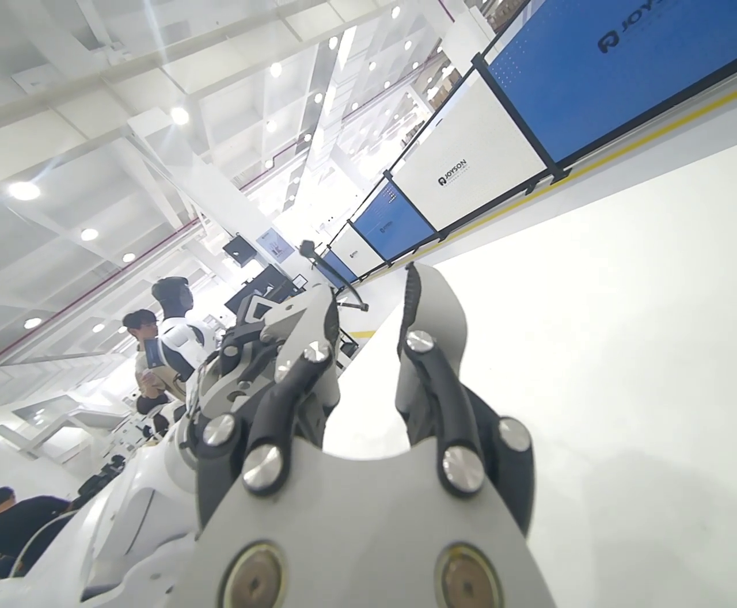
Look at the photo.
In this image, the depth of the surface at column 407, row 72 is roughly 7113 millimetres.
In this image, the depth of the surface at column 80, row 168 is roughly 4789 millimetres.
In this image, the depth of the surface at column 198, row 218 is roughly 7006 millimetres.
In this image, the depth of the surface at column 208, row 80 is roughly 5021 millimetres.
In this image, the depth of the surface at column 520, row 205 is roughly 2289 millimetres.
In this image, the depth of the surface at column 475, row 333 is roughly 360 millimetres.
